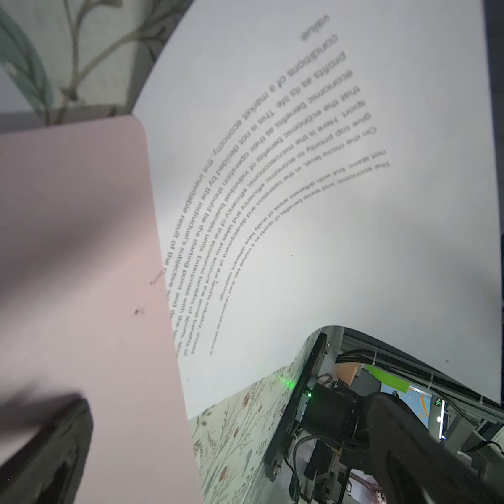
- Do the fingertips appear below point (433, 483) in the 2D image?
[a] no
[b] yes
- [a] no
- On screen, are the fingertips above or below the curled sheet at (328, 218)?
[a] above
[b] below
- [b] below
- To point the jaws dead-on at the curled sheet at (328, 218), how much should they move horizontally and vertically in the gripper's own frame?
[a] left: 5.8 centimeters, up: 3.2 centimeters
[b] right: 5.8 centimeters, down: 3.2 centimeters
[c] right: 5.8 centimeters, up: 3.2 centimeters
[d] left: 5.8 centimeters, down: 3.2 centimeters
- [c] right: 5.8 centimeters, up: 3.2 centimeters
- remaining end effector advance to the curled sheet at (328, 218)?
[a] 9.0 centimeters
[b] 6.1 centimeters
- [a] 9.0 centimeters
